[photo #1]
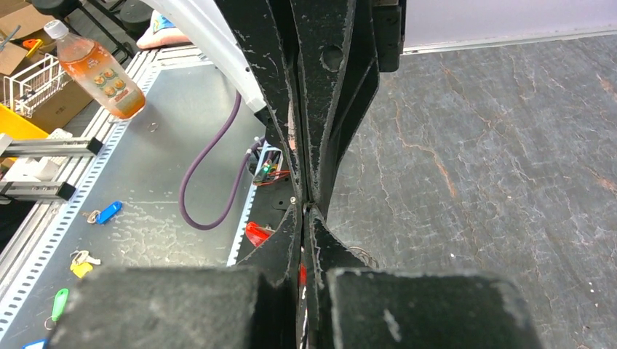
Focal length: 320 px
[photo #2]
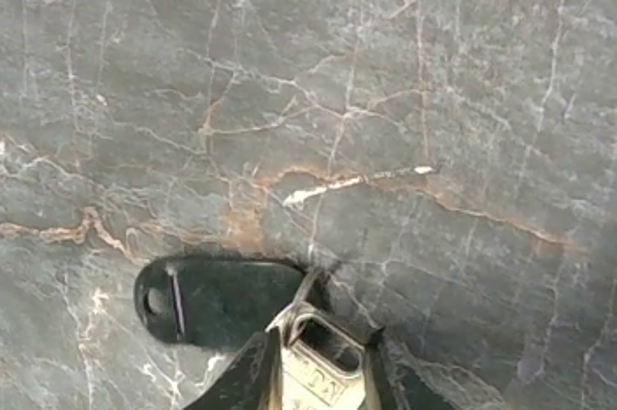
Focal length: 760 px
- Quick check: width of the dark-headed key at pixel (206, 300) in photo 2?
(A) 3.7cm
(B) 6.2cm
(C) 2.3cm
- (C)
